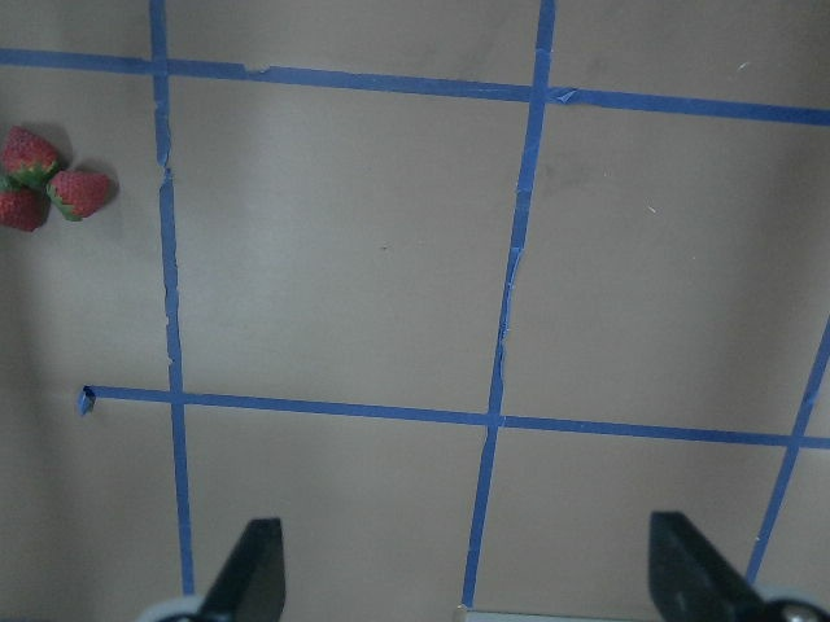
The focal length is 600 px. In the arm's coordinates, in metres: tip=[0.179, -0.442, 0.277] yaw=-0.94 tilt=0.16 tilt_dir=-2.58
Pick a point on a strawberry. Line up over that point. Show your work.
Strawberry: pixel (79, 193)
Where the gripper would land: (440, 291)
Error right in the picture: about -0.230 m
Error up in the picture: about 0.078 m
Picture right, in the arm's axes = (cos(yaw), sin(yaw)) = (cos(-0.94), sin(-0.94)) = (0.590, -0.808)
Picture up, in the arm's axes = (-sin(yaw), cos(yaw)) = (0.808, 0.590)
Move = error right * picture right + error up * picture up = -0.230 * (0.590, -0.808) + 0.078 * (0.808, 0.590) = (-0.073, 0.232) m
Goal = tip + move = (0.179, -0.442) + (-0.073, 0.232) = (0.106, -0.210) m
Distance to move = sqrt((-0.073)^2 + 0.232^2) = 0.243 m
Lined up before moving (within 0.02 m)? 0.243 >= 0.02, so no
